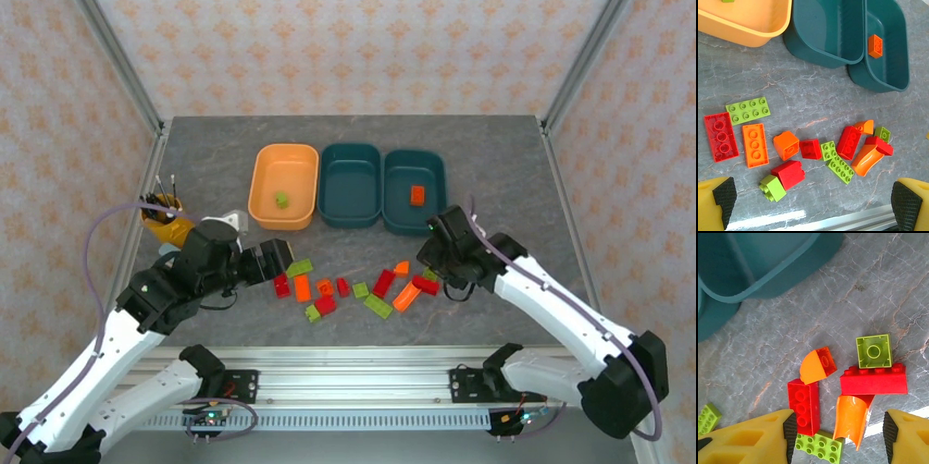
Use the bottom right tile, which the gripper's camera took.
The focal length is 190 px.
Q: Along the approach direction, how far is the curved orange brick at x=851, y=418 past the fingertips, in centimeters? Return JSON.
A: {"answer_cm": 7.5}
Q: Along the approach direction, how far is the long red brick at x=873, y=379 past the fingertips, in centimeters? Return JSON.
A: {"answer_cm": 7.7}
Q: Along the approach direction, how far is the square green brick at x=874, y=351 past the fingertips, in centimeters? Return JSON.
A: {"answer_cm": 9.8}
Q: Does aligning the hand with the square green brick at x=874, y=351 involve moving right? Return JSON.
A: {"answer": true}
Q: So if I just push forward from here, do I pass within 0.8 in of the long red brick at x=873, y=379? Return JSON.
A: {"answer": false}
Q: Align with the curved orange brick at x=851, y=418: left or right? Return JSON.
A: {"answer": "right"}
